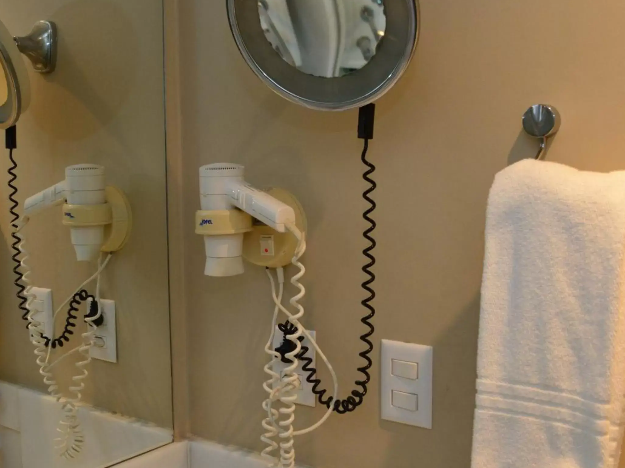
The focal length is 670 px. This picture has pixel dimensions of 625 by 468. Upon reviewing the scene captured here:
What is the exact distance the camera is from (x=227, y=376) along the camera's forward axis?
1.16 meters

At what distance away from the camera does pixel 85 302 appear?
3.82ft

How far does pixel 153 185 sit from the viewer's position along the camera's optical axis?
121 centimetres

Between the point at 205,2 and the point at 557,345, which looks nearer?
the point at 557,345

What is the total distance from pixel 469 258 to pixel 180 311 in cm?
55

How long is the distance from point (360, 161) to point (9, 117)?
1.79 ft

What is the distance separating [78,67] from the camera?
3.73 feet

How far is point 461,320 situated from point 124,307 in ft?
2.00

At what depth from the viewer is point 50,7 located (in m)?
1.09

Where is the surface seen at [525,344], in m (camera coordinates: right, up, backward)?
(0.24, -0.12, -0.77)

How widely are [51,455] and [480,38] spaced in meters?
0.89

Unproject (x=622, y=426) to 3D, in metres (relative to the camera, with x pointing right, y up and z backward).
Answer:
(0.34, -0.21, -0.75)

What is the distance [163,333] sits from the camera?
3.99 ft

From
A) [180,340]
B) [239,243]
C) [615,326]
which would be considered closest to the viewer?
[615,326]

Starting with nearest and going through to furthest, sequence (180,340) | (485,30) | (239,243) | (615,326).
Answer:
(615,326), (485,30), (239,243), (180,340)

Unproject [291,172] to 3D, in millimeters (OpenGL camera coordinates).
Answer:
(-33, 97, -1050)

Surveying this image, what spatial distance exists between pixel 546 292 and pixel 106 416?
2.58 feet

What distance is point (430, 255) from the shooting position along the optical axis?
0.93 m

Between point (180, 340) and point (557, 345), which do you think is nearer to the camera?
point (557, 345)

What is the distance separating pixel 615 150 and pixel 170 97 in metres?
0.73

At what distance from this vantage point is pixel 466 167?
35.1 inches

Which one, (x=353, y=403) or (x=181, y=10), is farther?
(x=181, y=10)

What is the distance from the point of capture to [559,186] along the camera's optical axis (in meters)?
0.75
